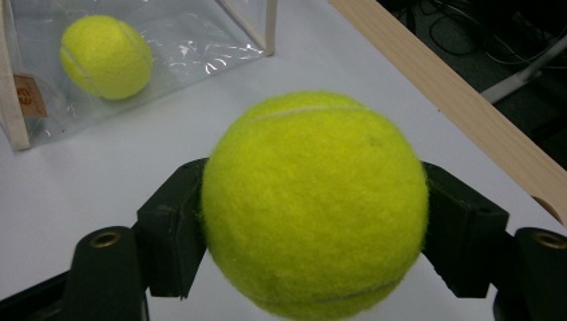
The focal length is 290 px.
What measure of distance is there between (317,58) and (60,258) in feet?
0.980

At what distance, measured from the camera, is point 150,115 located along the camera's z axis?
265 millimetres

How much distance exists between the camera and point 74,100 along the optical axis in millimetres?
257

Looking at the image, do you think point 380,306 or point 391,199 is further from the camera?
point 380,306

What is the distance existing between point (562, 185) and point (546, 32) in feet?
5.068

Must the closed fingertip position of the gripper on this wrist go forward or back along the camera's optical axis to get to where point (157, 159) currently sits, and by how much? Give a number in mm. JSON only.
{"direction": "forward", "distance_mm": 134}

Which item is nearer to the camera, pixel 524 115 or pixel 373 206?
pixel 373 206

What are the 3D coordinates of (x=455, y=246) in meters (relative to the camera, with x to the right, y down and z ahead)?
(0.044, 0.022, 0.073)

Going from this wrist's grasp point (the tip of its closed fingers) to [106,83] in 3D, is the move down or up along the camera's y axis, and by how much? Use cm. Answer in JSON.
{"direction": "up", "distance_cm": 6.7}

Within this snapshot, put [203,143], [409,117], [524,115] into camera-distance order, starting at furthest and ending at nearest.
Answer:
1. [524,115]
2. [409,117]
3. [203,143]

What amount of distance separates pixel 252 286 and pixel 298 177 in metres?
0.029

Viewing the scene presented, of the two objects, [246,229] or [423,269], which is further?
[423,269]

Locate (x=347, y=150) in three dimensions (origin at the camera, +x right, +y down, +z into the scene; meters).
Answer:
(0.015, -0.002, 0.068)

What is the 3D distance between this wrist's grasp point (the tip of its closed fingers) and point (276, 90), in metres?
0.204

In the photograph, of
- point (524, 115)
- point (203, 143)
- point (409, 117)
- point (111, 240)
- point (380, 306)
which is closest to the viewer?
point (111, 240)

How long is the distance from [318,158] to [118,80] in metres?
0.226

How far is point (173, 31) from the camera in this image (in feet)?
1.046

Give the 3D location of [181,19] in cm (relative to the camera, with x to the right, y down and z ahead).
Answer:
(-11.6, -16.0, 32.9)

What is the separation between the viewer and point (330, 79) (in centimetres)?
31.8

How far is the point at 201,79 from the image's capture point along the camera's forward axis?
0.961 feet

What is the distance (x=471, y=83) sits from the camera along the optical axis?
4.224 feet

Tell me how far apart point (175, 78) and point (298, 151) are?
25.9 cm

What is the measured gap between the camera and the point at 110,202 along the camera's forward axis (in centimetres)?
22.5

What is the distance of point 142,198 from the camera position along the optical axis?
0.230 m

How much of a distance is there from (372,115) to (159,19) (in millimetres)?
330

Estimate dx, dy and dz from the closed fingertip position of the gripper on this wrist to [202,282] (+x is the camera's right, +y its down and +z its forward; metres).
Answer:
(-0.066, 0.081, 0.095)

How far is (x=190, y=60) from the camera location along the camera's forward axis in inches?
11.89
